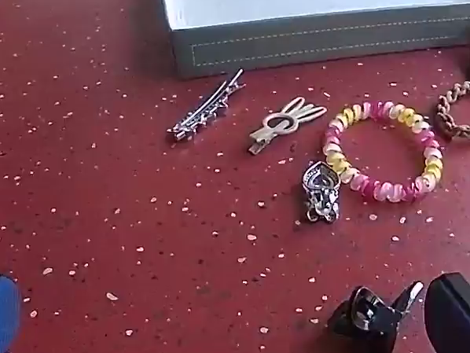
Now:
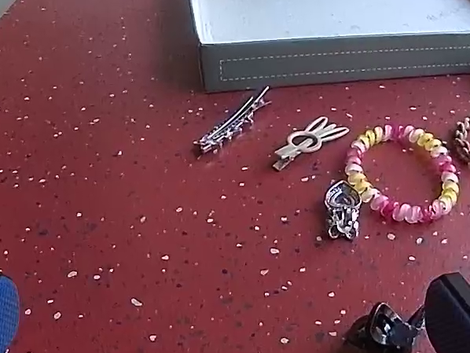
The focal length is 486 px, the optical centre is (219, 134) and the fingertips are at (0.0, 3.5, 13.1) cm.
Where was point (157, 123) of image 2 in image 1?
[131, 113]
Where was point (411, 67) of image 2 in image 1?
[389, 42]
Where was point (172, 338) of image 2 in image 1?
[149, 332]
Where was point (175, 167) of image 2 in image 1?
[149, 156]
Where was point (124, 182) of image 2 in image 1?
[98, 175]
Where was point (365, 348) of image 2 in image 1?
[348, 335]
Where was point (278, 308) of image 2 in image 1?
[257, 296]
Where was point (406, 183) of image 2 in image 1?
[387, 161]
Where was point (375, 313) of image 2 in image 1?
[355, 298]
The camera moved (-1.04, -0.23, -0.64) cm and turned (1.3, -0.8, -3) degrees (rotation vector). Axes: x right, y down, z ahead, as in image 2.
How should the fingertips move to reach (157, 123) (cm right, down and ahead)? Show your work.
In image 1: (131, 113)
Lens distortion: small
Without the rotation = (131, 113) rotated by (-1.3, 0.8, 3) degrees = (139, 120)
Parallax in x = 139 − 157 = -18 px
Pixels from centre = 139 − 219 = -80 px
Depth = (focal length × move right − pixels from centre × move ahead) ÷ parallax = (486 × (-1.04) − (-80) × (-0.64)) ÷ (-18) = (-505.44 − 51.2) ÷ (-18) = -556.64 ÷ (-18) = 30.9 cm
Right of the camera = (x − centre x) × depth ÷ focal length = (157 − 219) × 30.9 ÷ 486 = -3.9 cm
Down from the camera = (y − centre y) × depth ÷ focal length = (123 − 134) × 30.9 ÷ 486 = -0.7 cm
From the fingertips = (right, down, depth) − fingertips = (-3.9, -0.7, 30.9) − (0.0, 3.5, 13.1) = (-3.9, -4.2, 17.8) cm
Between the fingers? no
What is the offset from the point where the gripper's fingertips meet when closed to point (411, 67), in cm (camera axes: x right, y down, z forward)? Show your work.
In image 1: (389, 42)
Lens distortion: too large to triangulate
Depth ≈ 32.0 cm
Right of the camera ≈ 13.5 cm
Down from the camera ≈ -4.8 cm
From the fingertips = (right, down, depth) − fingertips = (13.5, -4.8, 32.0) − (0.0, 3.5, 13.1) = (13.5, -8.3, 18.9) cm
Between the fingers? no
